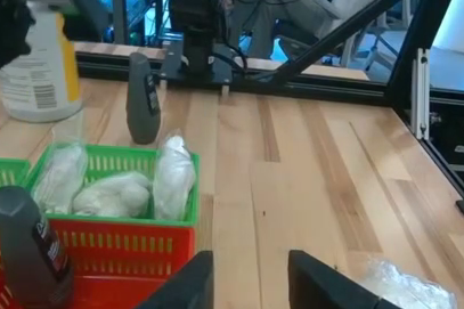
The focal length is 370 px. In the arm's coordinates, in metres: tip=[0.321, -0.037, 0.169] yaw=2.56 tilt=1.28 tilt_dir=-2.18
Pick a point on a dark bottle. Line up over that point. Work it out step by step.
Dark bottle: at (32, 247)
Spot straight below the gripper: below the image
Offset right in the image ≈ -0.125 m
Offset up in the image ≈ 0.091 m
Image right, in the arm's axes = (cos(yaw), sin(yaw)) = (cos(2.56), sin(2.56)) = (-0.836, 0.549)
Image up, in the arm's axes = (-sin(yaw), cos(yaw)) = (-0.549, -0.836)
Move = offset right × image right + offset up × image up = -0.125 × (-0.836, 0.549) + 0.091 × (-0.549, -0.836) = (0.055, -0.145) m
Goal = tip + move = (0.321, -0.037) + (0.055, -0.145) = (0.376, -0.182) m
Distance to move = √(0.055² + (-0.145)²) = 0.155 m
Lined up already (within 0.02 m)? 0.155 ≥ 0.02, so no
